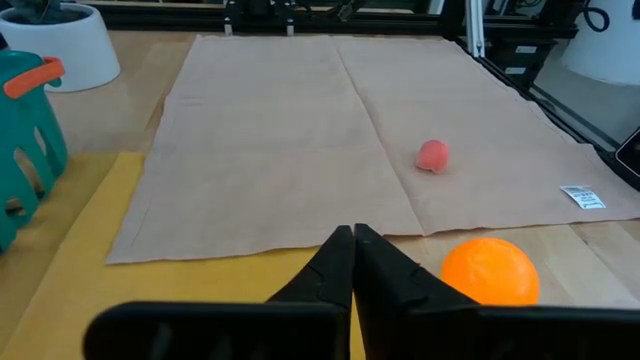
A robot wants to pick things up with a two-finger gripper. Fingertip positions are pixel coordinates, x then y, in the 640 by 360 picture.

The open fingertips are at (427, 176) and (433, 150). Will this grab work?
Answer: Yes

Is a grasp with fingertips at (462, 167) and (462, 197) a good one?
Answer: No

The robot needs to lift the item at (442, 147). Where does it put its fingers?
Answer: [[394, 154], [467, 171]]

